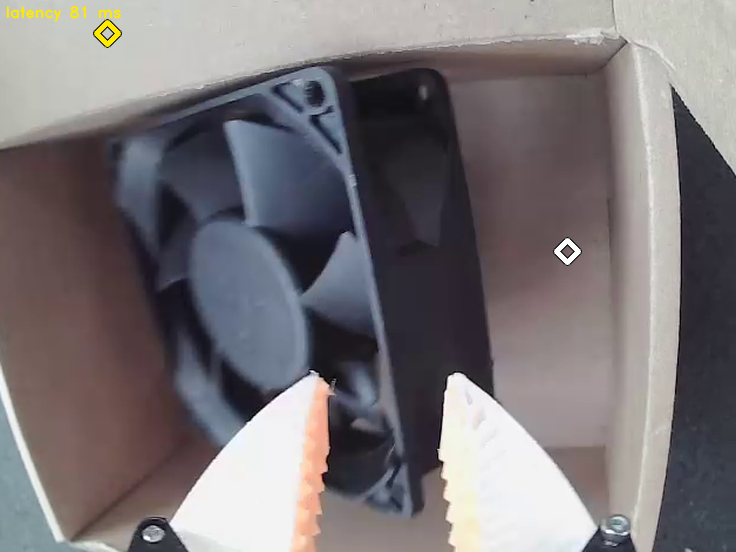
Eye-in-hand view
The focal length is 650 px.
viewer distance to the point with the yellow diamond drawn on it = 11.3 cm
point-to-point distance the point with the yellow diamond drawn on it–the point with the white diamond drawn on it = 14.6 cm
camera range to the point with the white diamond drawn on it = 19.3 cm
